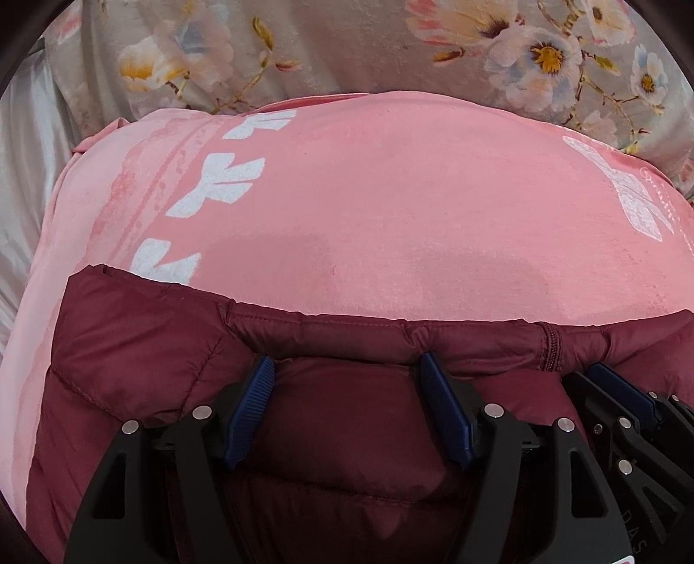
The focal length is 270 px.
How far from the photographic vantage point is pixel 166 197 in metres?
0.24

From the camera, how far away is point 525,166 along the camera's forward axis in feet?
0.78

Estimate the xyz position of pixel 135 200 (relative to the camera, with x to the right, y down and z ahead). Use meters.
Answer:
(-0.258, -0.110, 0.235)

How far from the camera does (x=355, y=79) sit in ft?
1.12

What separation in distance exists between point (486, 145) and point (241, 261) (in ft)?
0.99

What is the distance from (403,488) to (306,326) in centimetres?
7.7

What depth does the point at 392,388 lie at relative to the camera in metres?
0.10

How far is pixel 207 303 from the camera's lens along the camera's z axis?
123 mm

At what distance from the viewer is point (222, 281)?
173mm

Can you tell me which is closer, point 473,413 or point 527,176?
point 473,413

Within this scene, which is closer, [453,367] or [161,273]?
[453,367]

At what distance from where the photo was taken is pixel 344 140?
0.28 m

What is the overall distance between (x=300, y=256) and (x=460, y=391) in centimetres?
13.9

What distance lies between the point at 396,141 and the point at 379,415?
28.4 cm

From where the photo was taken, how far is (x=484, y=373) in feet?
0.33

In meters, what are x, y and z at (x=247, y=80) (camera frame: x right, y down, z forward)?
(-0.175, -0.366, 0.335)

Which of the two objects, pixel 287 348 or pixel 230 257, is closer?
pixel 287 348

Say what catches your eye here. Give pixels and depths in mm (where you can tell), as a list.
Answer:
- grey floral sheet [347,47]
- maroon quilted puffer jacket [142,347]: 92 mm
- pink blanket [390,208]: 210 mm
